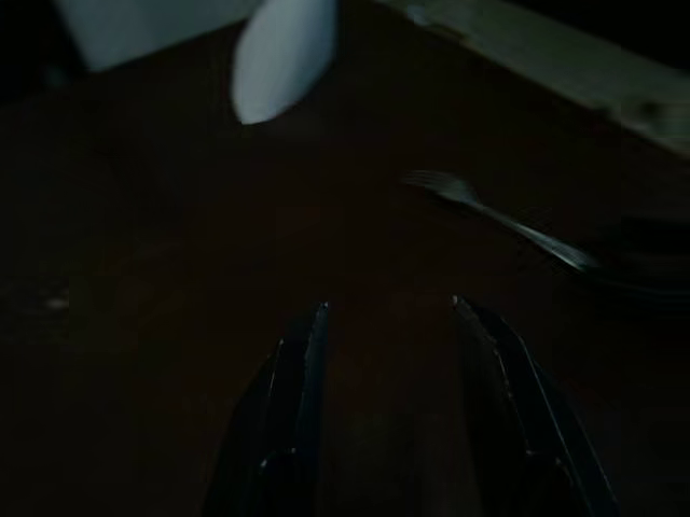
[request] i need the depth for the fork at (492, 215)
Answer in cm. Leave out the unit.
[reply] 31.6
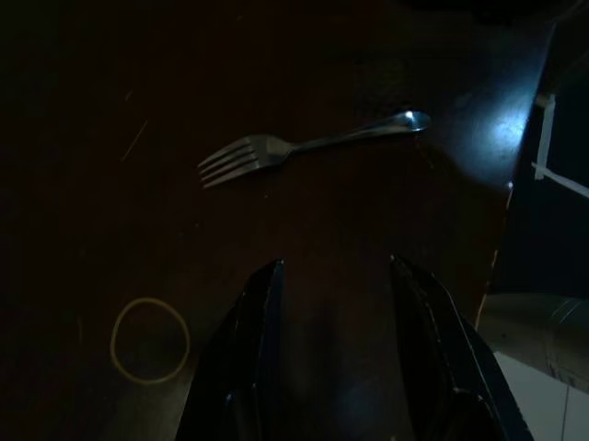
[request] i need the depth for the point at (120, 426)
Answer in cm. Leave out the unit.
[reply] 17.9
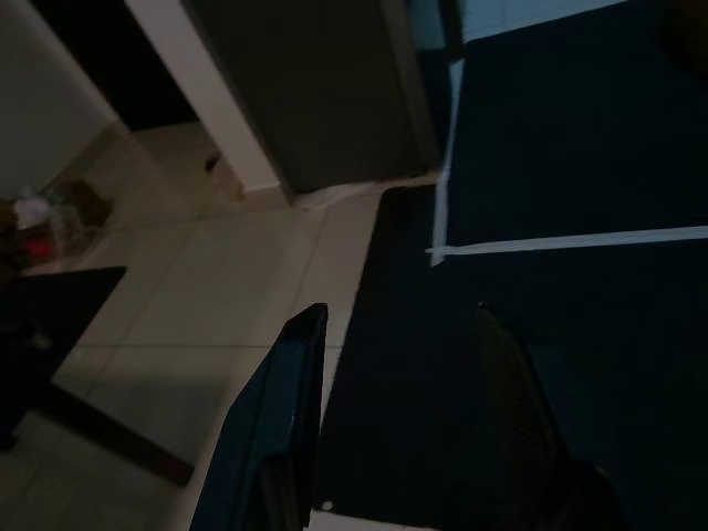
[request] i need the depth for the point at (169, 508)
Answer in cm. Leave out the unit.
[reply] 86.8
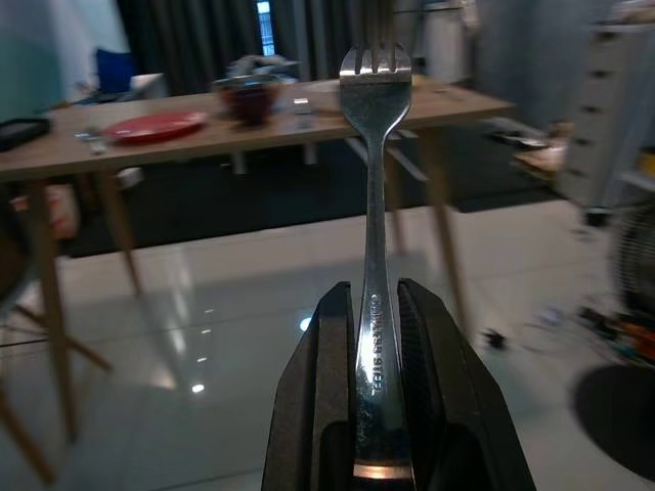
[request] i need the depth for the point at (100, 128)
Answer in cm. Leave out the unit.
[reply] 95.0
